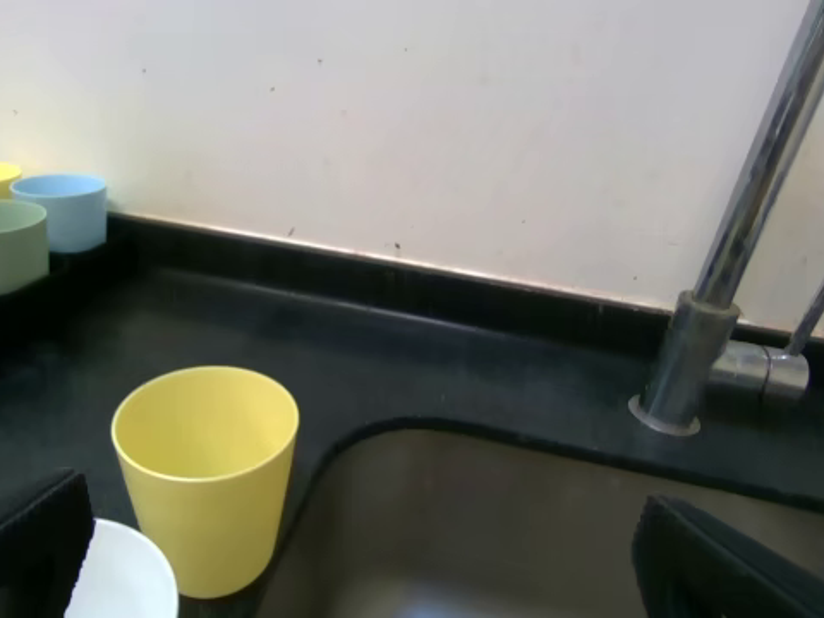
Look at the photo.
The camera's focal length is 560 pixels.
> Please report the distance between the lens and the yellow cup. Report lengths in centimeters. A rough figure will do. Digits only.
28
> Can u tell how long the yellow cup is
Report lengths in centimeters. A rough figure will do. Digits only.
10
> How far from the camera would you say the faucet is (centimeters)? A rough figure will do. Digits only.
35
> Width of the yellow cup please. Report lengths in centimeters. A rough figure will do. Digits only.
7
